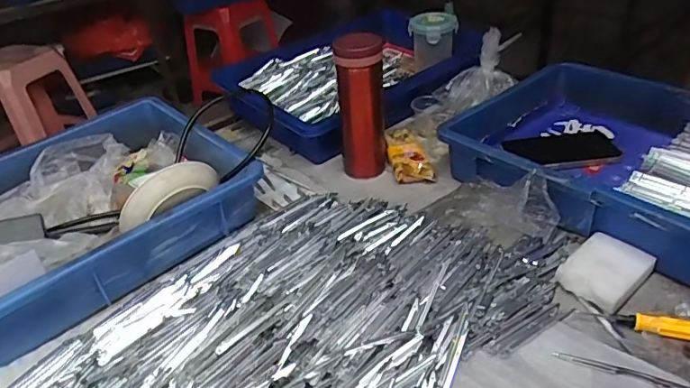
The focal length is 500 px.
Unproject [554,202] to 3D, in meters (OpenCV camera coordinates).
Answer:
(0.223, 0.009, 0.534)

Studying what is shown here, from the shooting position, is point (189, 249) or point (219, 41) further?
point (219, 41)

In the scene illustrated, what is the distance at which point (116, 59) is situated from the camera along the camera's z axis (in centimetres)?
207.9

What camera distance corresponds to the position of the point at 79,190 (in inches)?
22.83

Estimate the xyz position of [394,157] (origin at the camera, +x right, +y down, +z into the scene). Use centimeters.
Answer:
(6.7, -4.9, 67.4)

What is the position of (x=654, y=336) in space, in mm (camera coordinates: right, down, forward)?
(267, 122, 432)

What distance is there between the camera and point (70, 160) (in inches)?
23.80

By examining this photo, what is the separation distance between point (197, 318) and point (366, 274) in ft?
0.518

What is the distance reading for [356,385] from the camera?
408 mm

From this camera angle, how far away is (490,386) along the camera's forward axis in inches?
16.19

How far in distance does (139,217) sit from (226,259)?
10.1 centimetres

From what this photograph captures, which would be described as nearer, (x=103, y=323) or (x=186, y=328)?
(x=186, y=328)

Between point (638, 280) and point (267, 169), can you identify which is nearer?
point (638, 280)

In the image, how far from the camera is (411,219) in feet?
1.828

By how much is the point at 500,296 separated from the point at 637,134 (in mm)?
346

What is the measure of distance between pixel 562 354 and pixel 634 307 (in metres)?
0.089

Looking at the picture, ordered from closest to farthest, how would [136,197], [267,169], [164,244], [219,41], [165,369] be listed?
1. [165,369]
2. [136,197]
3. [164,244]
4. [267,169]
5. [219,41]

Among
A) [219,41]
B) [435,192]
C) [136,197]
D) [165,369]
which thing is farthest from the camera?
[219,41]

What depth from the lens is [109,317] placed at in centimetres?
50.8

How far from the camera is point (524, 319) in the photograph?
453 millimetres

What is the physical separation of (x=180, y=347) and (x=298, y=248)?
0.150 metres

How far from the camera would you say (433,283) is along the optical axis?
0.481 m

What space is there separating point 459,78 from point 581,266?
0.398 meters
